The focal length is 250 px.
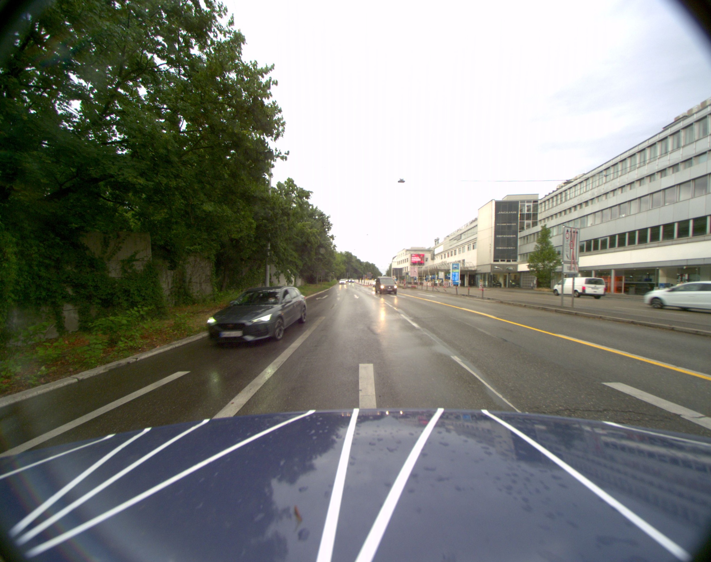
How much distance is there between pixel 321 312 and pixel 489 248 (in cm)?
5314

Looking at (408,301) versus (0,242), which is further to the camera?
(408,301)

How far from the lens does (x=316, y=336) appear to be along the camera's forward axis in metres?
7.68

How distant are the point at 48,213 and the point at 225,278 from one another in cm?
1039

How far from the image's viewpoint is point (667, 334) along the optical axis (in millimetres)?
6846

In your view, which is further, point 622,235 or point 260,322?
point 622,235

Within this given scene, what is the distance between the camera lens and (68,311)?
23.8ft

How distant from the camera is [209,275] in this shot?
13.5 meters

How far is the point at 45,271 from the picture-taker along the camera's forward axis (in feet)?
22.0

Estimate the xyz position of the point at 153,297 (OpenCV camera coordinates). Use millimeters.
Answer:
(-7162, 478, 8776)

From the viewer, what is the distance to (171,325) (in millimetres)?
8746

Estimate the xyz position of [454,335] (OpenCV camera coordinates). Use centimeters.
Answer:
(283, 148, 721)

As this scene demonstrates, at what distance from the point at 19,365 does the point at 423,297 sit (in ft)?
64.5

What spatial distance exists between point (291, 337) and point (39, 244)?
683cm

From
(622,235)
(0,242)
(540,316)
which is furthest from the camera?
(622,235)

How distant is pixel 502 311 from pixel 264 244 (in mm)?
16499

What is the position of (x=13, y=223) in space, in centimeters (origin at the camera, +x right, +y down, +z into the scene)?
(-805, -141, 585)

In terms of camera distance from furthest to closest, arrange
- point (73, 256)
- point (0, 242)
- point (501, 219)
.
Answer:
point (501, 219), point (73, 256), point (0, 242)

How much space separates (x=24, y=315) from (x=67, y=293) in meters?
1.21

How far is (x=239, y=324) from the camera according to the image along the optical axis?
241 inches

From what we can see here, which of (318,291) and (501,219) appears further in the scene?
(501,219)

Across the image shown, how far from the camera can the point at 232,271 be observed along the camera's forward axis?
58.7 ft

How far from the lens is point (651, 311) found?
12629mm
